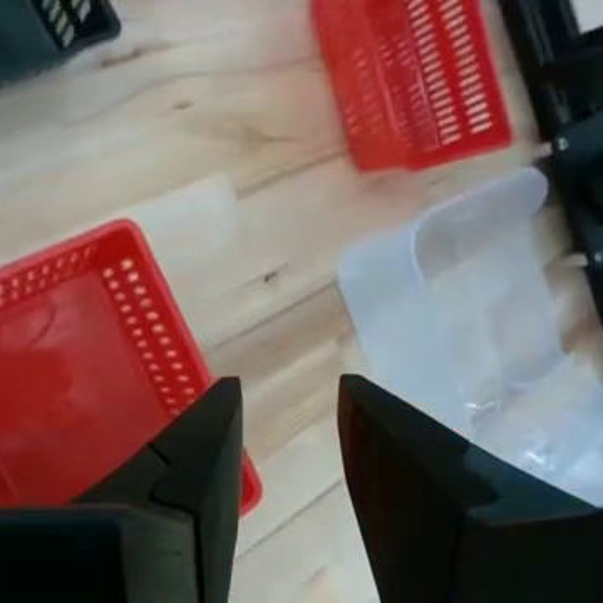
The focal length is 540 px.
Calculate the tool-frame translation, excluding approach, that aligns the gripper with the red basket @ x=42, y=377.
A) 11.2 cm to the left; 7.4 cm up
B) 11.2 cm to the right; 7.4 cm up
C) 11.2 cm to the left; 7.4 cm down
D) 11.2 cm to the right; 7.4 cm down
C) 11.2 cm to the left; 7.4 cm down
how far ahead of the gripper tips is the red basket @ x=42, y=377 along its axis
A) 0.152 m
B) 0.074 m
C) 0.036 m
A) 0.152 m
